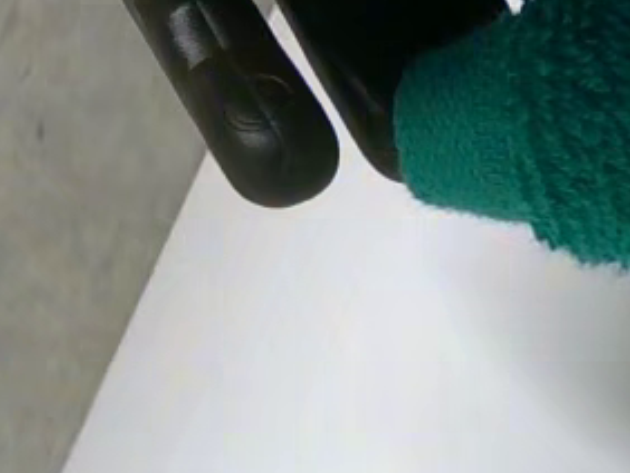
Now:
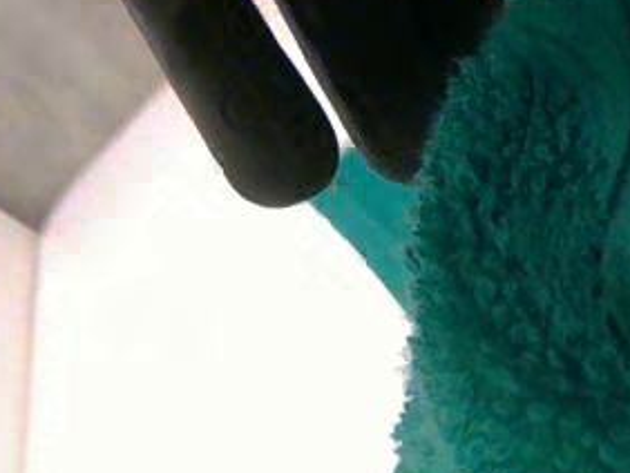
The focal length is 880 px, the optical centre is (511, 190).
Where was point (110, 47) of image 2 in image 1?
out of view
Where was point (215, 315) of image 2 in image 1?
out of view
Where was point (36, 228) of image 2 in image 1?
out of view
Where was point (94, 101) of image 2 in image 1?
out of view
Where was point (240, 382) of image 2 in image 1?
out of view
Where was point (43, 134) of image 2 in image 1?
out of view
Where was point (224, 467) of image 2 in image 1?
out of view
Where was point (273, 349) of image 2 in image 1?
out of view
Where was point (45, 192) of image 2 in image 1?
out of view
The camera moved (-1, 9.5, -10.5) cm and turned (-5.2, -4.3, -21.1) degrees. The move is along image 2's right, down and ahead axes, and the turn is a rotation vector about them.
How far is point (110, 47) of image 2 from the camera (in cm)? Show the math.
In image 1: out of view, so can't triangulate
Estimated depth ≈ 69.0 cm
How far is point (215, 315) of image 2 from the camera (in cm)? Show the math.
In image 1: out of view, so can't triangulate
Estimated depth ≈ 48.4 cm
